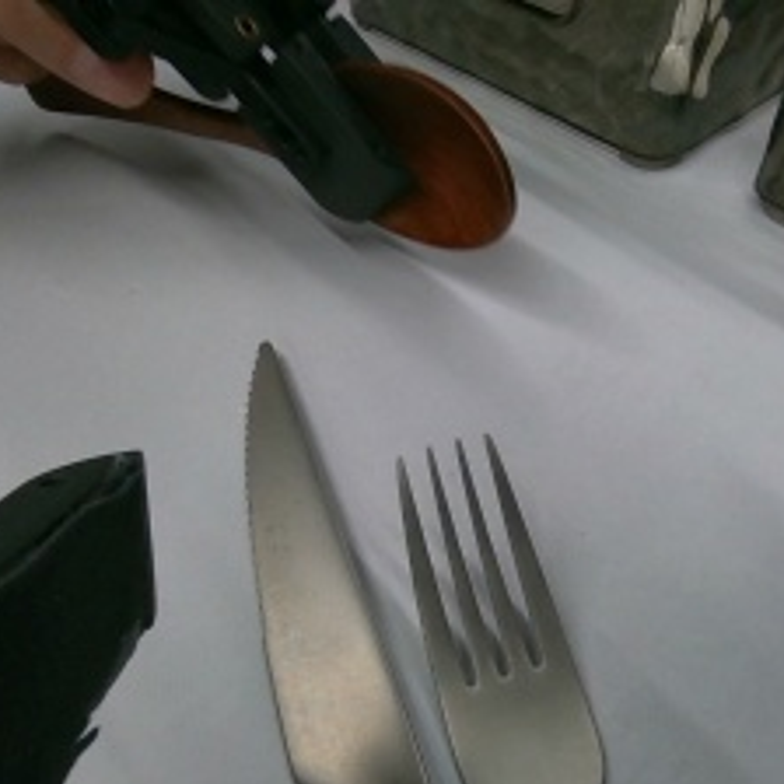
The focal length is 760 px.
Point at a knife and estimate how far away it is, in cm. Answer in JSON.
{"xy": [348, 733], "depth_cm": 12.3}
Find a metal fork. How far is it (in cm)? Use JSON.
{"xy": [516, 712], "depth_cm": 12.5}
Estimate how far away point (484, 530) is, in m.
0.144
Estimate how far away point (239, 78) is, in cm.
16.9
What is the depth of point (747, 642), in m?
0.130
